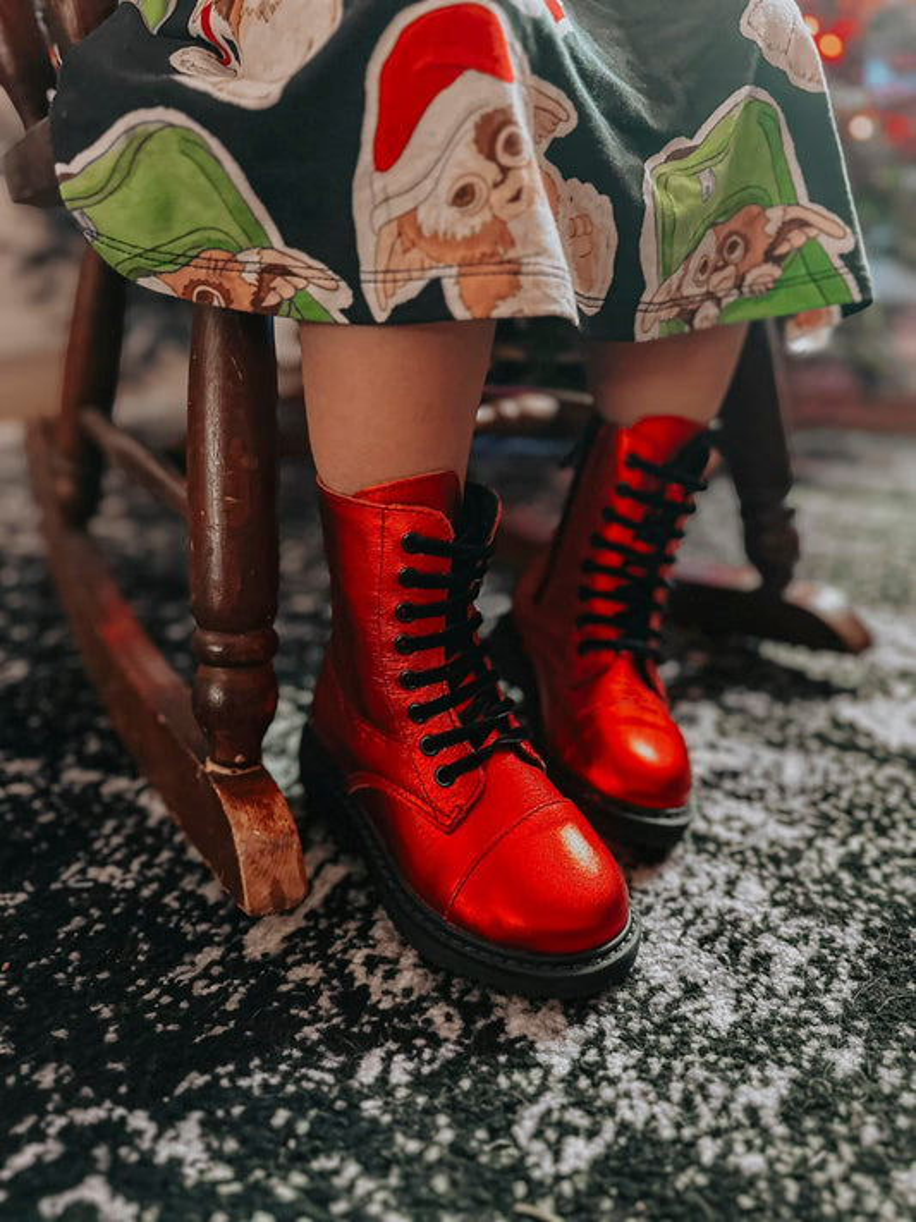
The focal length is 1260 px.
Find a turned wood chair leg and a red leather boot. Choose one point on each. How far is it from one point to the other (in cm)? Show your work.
Turned wood chair leg: at (232, 530), depth ≈ 45.0 cm
Red leather boot: at (451, 755), depth ≈ 45.5 cm
Gap in the image plane ≈ 11.2 cm
Depth gap = 45.5 - 45.0 = 0.5 cm
Straight-line distance = √(gap in the image plane² + depth gap²) = √(11.2² + 0.5²) = 11.2 cm
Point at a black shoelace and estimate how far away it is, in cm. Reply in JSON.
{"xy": [458, 655], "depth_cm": 46.8}
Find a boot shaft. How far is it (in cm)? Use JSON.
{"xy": [377, 578], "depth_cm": 45.2}
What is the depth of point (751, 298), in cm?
50.8
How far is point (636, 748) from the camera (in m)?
0.502
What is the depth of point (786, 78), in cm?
49.1
